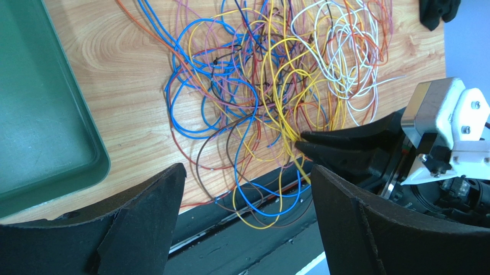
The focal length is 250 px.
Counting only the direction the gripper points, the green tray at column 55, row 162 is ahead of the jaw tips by 2.9cm.
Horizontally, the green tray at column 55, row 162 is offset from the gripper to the left.
